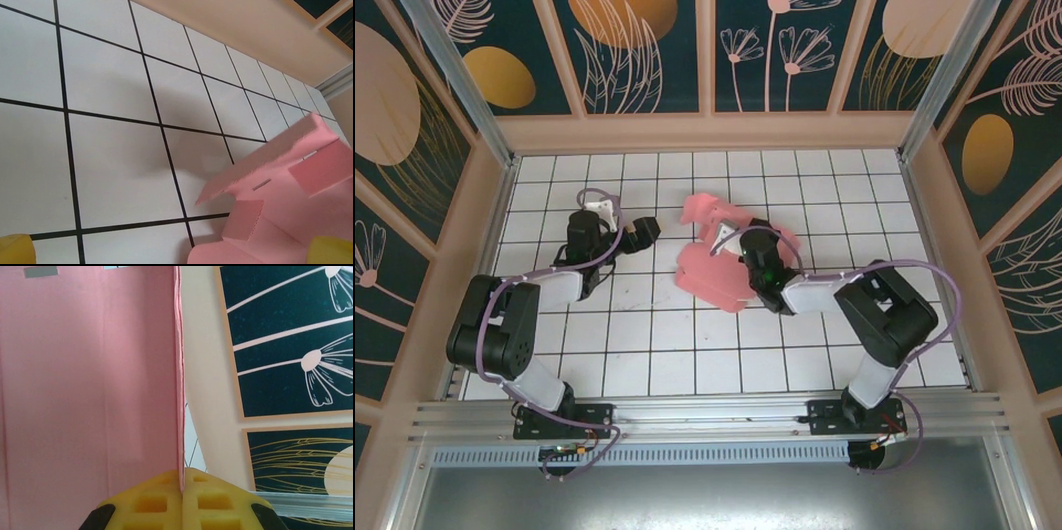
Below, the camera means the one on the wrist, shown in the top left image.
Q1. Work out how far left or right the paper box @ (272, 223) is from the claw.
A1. Maybe 9.6 cm to the right.

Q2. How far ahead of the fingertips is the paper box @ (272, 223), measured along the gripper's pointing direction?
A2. 12.9 cm or so.

